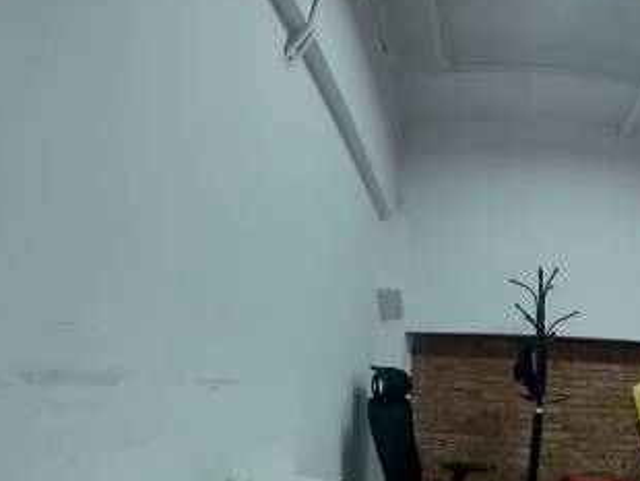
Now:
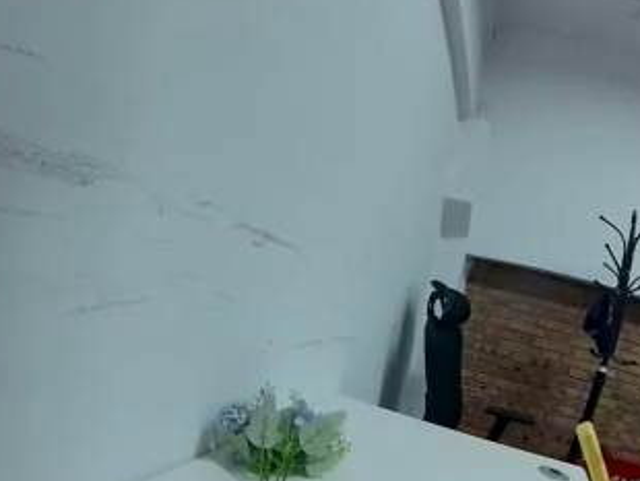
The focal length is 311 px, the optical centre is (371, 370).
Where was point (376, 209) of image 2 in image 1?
[304, 329]
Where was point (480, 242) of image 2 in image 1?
[414, 320]
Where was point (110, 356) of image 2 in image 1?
[136, 471]
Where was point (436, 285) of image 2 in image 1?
[375, 369]
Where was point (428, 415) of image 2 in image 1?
[385, 480]
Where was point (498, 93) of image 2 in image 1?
[413, 187]
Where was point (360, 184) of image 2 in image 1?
[285, 319]
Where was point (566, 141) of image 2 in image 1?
[476, 216]
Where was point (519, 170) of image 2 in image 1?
[439, 251]
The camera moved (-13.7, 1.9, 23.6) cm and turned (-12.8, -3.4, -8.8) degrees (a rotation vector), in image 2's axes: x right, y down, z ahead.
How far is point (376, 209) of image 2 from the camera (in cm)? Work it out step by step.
Match in image 1: (304, 329)
Lens distortion: too large to triangulate
Estimated depth: about 72.8 cm
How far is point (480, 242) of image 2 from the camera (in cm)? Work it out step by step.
Match in image 1: (414, 320)
Lens distortion: too large to triangulate
Estimated depth: about 167.4 cm
